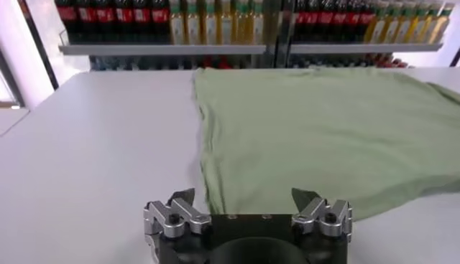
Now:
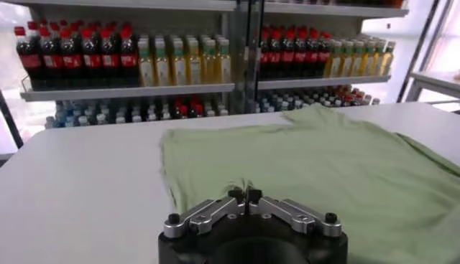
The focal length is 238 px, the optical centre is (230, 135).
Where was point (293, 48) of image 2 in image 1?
[332, 8]
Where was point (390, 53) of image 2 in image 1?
[446, 16]
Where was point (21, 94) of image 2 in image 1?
[60, 47]
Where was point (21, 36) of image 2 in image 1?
out of view
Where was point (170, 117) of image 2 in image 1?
hidden
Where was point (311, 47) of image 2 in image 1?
[353, 8]
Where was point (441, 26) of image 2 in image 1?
out of view
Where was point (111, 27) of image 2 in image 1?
out of view
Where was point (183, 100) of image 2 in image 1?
[212, 62]
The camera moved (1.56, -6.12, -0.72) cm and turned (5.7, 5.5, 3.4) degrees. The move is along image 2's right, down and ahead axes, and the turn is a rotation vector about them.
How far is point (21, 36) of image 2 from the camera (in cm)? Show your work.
Match in image 1: out of view, so can't triangulate
Estimated depth ≈ 88.6 cm
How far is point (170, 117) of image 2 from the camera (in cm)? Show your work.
Match in image 1: hidden, so can't triangulate
Estimated depth ≈ 116.4 cm
